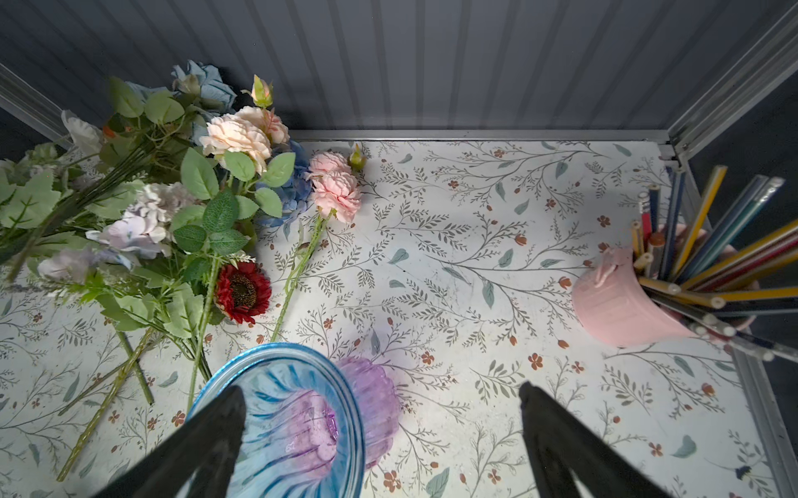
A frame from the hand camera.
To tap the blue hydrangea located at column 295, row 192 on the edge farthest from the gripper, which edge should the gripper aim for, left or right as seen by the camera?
left

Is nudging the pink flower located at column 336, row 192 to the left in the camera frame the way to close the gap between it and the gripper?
no

